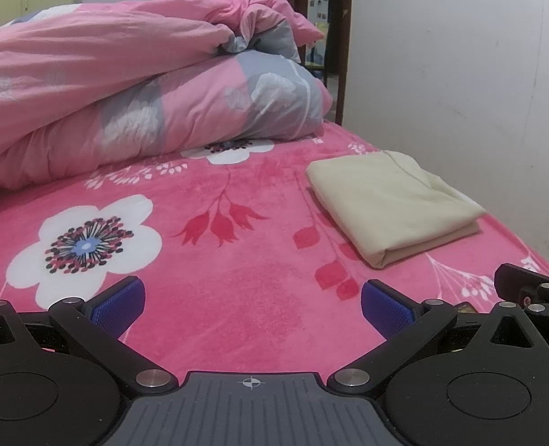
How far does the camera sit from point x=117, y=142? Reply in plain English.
The depth of point x=117, y=142 is 58.9 centimeters.
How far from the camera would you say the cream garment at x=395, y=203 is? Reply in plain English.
The z-distance from the camera to the cream garment at x=395, y=203 is 48.6 centimeters.
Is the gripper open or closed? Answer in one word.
Open
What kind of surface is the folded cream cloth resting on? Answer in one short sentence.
It is resting on a bed covered with a pink floral sheet.
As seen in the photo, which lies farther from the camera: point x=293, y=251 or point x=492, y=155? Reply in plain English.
Of point x=293, y=251 and point x=492, y=155, the one farther from the camera is point x=492, y=155.
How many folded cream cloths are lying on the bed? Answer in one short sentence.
There is one folded cream cloth on the bed.
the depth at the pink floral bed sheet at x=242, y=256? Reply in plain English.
From the viewpoint of this photo, the pink floral bed sheet at x=242, y=256 is 44.7 centimeters away.
